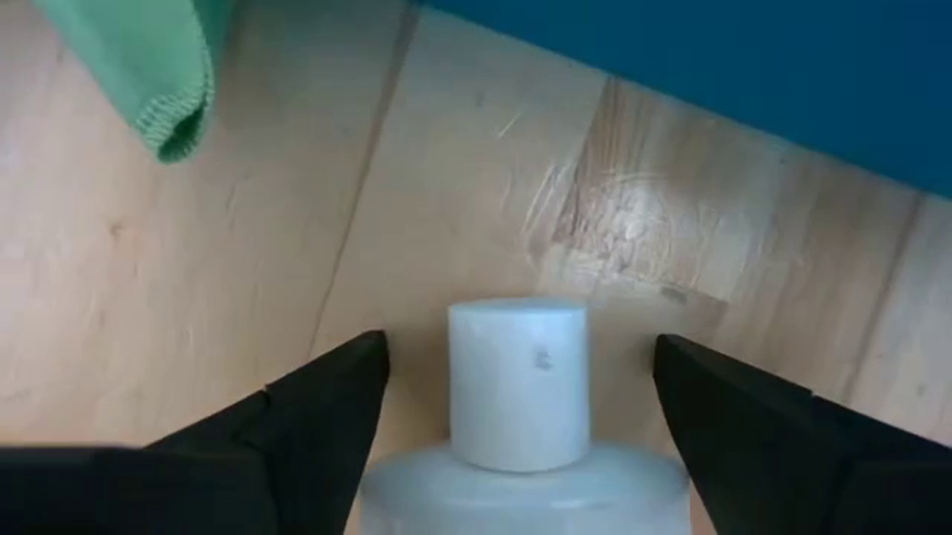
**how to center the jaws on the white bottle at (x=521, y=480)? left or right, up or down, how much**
Left: 3 mm, then down: 6 mm.

